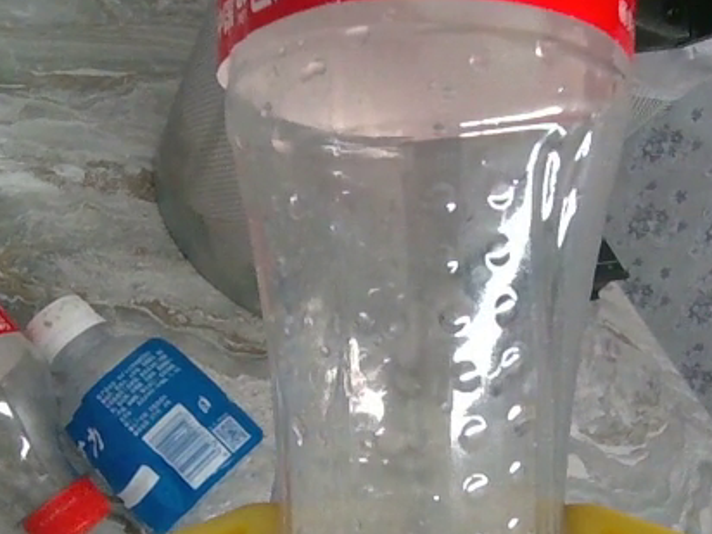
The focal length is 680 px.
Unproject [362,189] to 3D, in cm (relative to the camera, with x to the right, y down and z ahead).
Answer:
(0.1, -0.9, 7.7)

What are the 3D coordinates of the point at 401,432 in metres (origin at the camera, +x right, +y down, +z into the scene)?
(0.005, 0.019, 0.077)

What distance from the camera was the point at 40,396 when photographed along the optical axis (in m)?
0.30

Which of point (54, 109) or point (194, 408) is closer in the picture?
point (194, 408)

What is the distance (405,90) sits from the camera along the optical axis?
75mm

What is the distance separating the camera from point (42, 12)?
1.601 ft

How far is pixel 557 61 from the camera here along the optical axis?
0.247 ft

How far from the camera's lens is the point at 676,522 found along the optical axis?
52.6cm

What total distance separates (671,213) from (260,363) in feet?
1.71

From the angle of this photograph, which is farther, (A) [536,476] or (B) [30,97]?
(B) [30,97]

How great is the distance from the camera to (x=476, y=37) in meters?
0.07

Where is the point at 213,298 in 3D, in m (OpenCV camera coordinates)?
(-0.087, 0.019, 0.424)

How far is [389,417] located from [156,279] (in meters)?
0.35

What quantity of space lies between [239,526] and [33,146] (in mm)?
397

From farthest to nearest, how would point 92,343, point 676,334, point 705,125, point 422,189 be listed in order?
point 676,334
point 705,125
point 92,343
point 422,189

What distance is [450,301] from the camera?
7.7 cm

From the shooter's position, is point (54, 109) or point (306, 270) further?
point (54, 109)

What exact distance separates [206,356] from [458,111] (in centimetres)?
34.4

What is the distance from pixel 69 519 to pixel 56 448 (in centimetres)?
4.1

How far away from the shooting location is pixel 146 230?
1.403 feet

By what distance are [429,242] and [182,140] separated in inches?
13.95

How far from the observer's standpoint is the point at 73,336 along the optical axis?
0.32 metres

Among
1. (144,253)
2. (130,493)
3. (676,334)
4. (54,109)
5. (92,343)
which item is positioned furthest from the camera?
(676,334)
